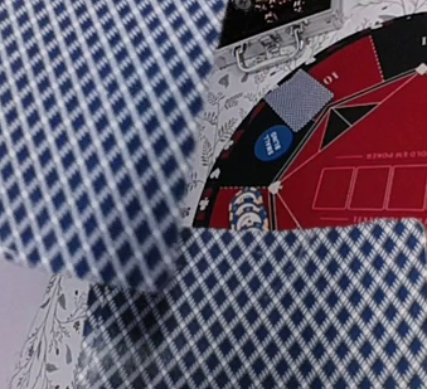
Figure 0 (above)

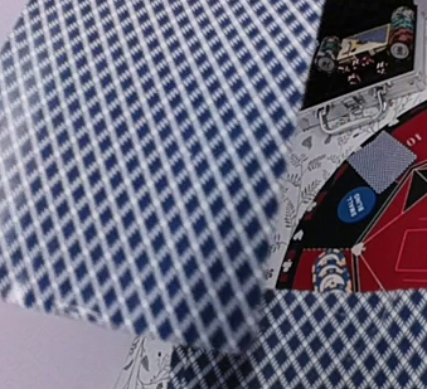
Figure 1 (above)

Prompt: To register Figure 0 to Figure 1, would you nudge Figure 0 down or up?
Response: down

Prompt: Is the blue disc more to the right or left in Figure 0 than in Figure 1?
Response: left

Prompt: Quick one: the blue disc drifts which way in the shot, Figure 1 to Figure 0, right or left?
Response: left

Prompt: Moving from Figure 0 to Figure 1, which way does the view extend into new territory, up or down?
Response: up

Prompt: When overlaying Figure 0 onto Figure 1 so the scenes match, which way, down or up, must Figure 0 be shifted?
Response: down

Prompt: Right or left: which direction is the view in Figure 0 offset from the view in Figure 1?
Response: right

